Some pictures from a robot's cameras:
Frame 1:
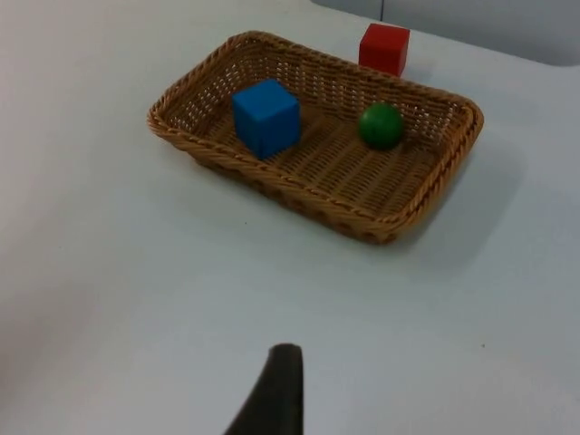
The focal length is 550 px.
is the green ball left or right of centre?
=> right
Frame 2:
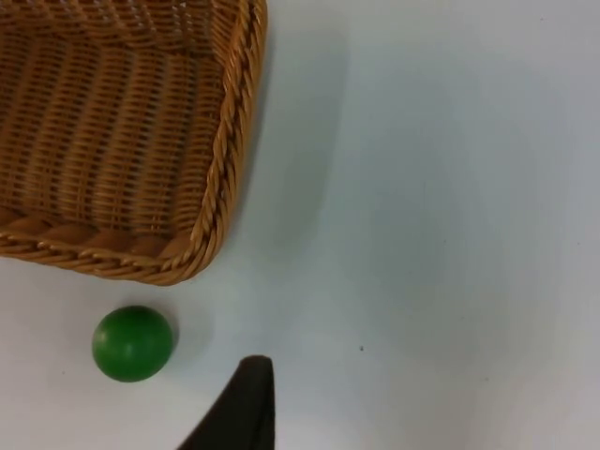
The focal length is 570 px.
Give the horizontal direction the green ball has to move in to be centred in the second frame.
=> right
